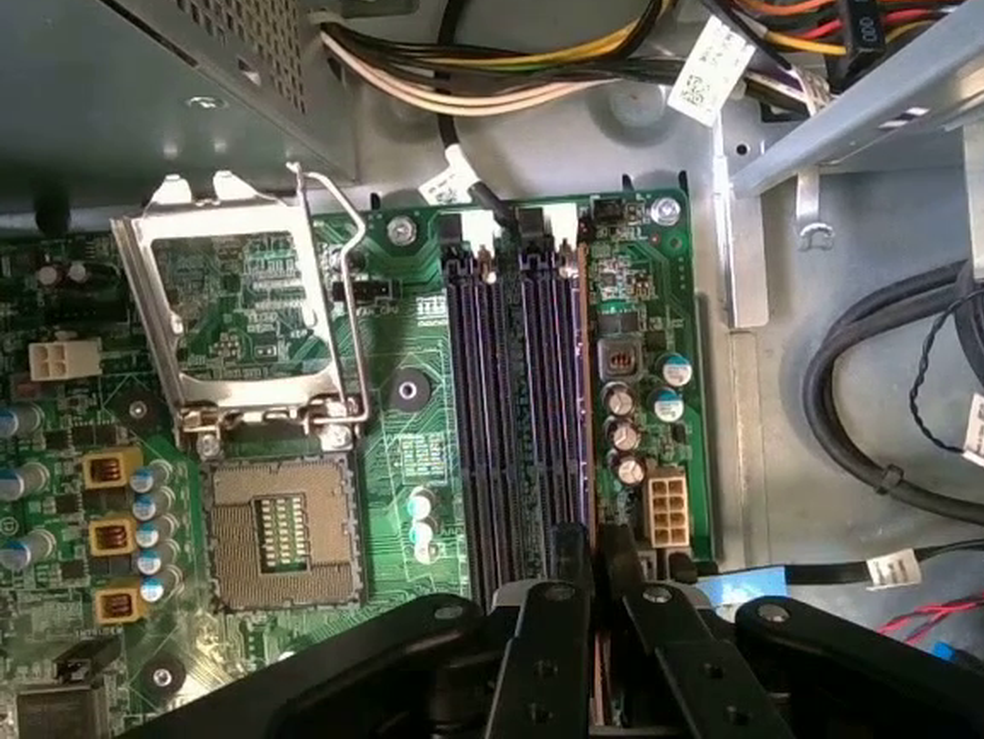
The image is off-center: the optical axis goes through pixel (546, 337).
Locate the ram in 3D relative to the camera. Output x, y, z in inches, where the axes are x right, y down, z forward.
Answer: 0.4, 1.0, 6.9
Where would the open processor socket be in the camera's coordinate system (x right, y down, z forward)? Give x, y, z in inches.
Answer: -2.9, 2.1, 7.3
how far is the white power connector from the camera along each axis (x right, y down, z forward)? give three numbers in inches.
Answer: 1.2, 1.9, 7.0
